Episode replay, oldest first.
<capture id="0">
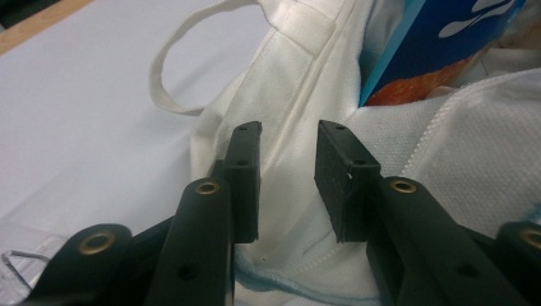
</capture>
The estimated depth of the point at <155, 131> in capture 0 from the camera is twenty-three centimetres.
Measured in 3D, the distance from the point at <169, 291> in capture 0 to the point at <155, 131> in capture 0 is twenty centimetres.
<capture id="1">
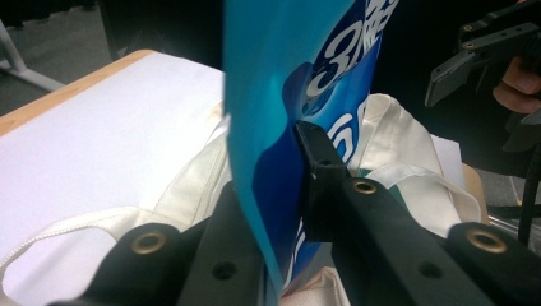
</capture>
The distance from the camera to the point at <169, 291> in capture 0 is five centimetres.
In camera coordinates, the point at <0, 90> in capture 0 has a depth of twenty-four centimetres.
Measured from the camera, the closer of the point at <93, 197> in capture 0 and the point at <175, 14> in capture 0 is the point at <93, 197> in capture 0.
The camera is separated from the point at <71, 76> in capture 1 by one hundred forty-nine centimetres.
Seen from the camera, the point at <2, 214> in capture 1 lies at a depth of twenty-four centimetres.
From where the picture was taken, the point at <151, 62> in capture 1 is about forty-six centimetres away.
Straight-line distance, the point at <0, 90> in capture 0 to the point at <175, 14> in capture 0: seventeen centimetres.
